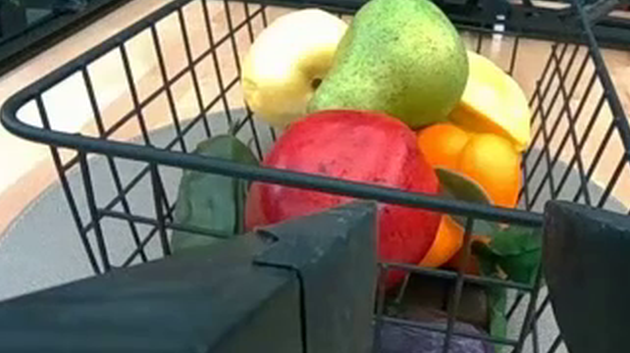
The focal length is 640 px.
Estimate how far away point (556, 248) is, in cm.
10.2
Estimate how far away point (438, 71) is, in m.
0.345
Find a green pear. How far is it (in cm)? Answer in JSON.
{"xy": [397, 75], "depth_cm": 34.2}
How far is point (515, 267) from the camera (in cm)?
30.4
